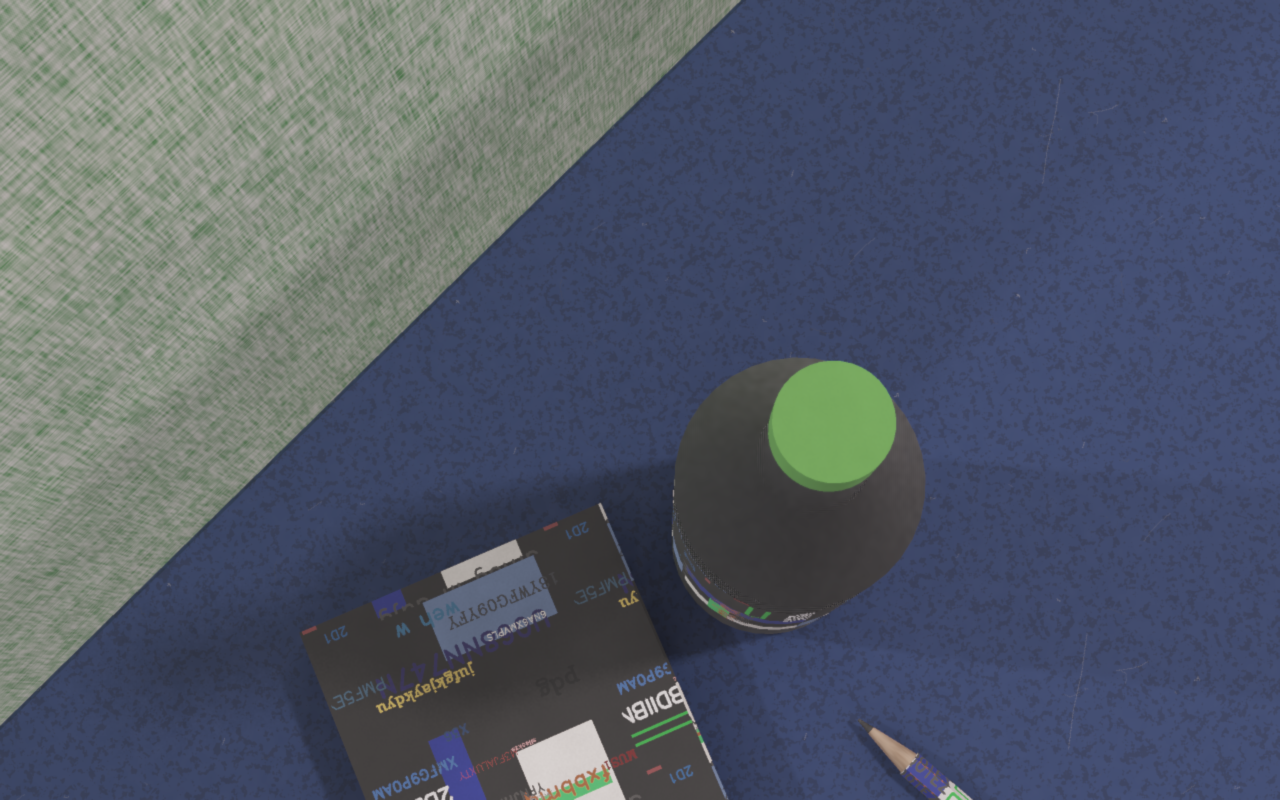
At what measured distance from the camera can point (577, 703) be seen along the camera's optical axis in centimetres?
71.7

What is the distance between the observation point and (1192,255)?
76.6 centimetres

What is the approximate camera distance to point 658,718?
715mm

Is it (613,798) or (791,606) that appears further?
(613,798)

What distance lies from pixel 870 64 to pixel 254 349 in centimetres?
49.7

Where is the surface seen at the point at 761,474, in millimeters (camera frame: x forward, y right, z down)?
(507, 33, 20)

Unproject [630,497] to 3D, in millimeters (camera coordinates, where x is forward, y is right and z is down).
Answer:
(752, -4, 39)

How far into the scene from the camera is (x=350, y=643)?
0.72 metres

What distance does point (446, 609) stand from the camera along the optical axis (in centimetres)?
72.3

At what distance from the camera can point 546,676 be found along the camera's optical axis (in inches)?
28.28

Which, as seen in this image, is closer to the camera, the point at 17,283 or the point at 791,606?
the point at 791,606

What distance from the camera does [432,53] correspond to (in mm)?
994

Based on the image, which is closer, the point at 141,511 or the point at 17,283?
the point at 17,283

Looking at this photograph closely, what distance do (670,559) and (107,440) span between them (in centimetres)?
44.0

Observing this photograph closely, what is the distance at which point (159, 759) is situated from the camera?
737 millimetres

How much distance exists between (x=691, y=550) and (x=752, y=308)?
20.5cm

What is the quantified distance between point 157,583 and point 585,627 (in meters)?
0.17

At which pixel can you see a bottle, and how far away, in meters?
[793, 493], 0.487 meters
